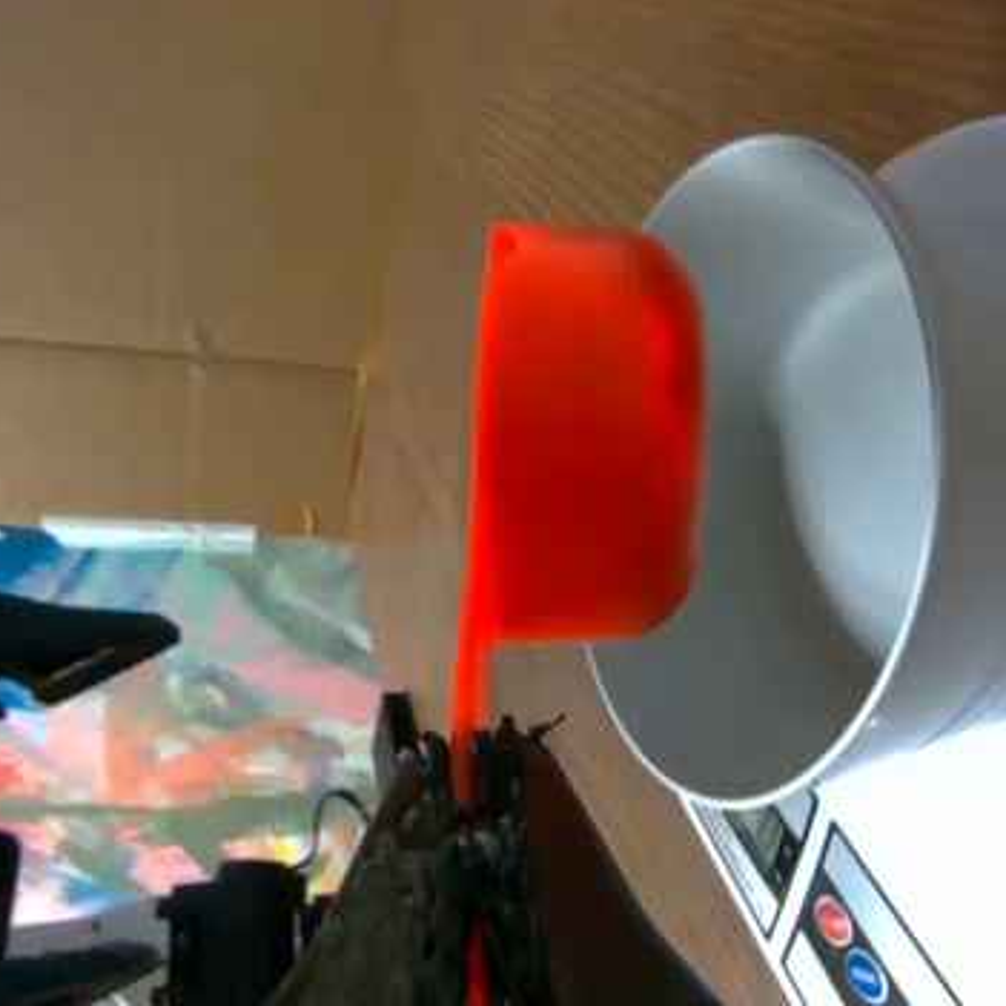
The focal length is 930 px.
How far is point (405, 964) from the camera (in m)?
0.06
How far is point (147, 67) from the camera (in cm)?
80.9
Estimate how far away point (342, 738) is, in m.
1.25
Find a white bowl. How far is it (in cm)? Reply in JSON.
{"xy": [875, 617], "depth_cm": 18.6}
